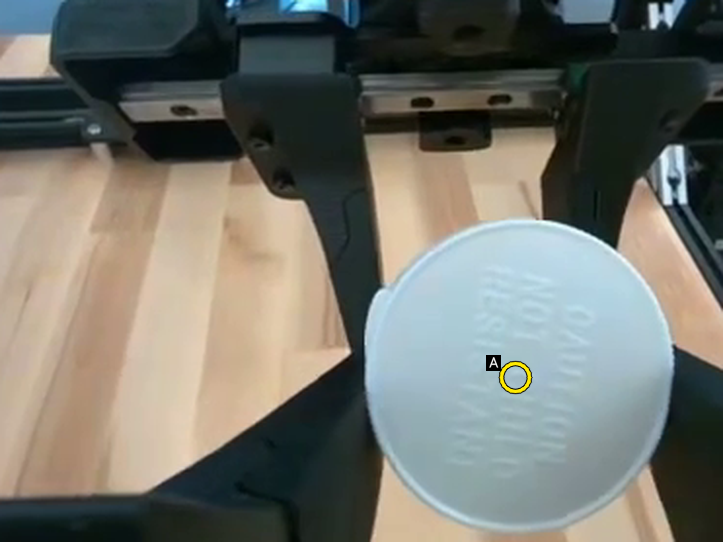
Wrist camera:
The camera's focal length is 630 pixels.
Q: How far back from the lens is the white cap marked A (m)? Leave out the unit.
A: 0.091
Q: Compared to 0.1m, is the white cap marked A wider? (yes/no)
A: No
